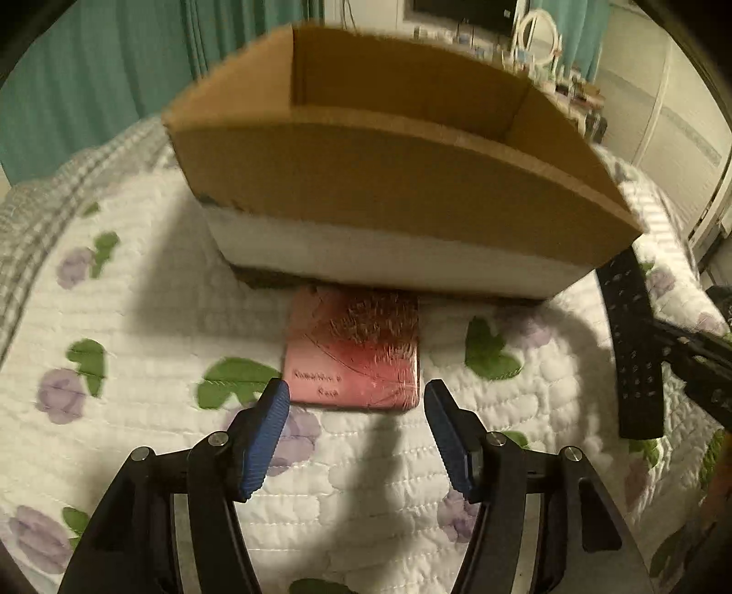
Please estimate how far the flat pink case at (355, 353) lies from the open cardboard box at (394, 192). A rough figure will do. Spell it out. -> Eight centimetres.
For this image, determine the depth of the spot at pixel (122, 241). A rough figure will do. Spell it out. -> Fifteen centimetres.
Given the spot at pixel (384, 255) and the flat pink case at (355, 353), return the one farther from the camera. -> The flat pink case at (355, 353).
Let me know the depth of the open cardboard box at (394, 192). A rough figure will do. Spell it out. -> Nine centimetres.
